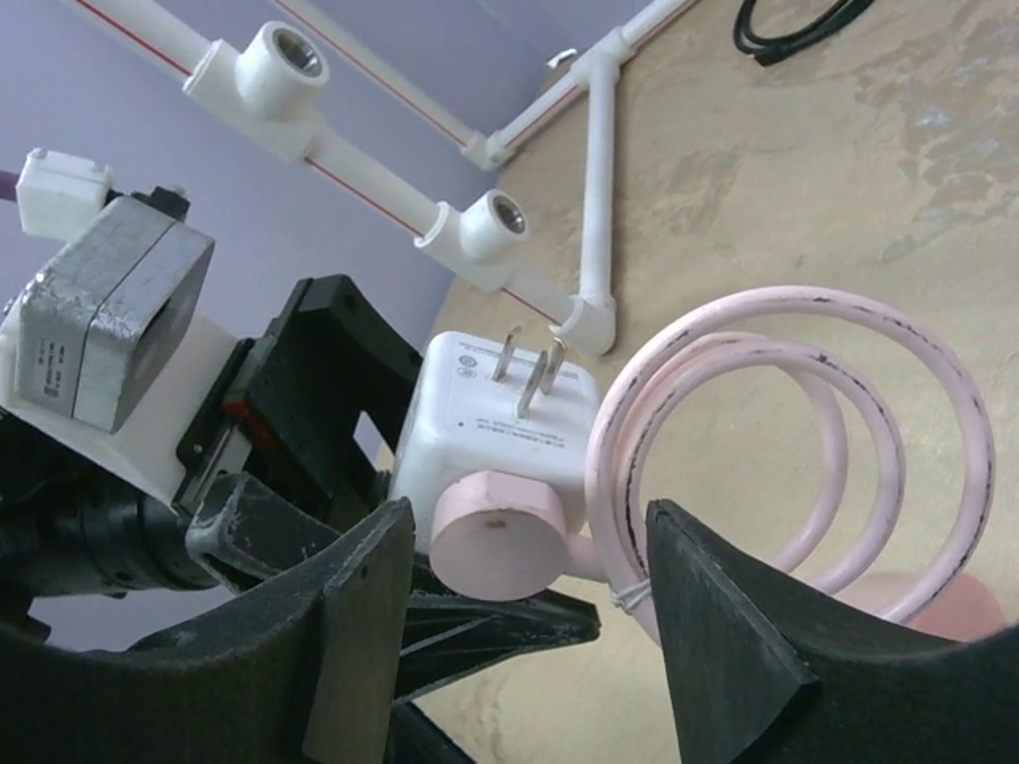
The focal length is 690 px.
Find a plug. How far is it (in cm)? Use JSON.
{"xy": [505, 401], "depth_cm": 20.1}
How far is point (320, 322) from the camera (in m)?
0.23
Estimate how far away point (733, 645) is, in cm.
8.5
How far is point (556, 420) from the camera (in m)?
0.20
